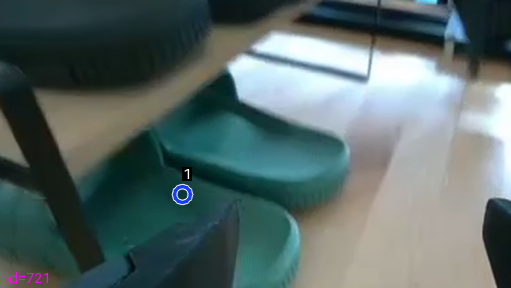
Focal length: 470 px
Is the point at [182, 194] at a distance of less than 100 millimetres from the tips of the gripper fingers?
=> No
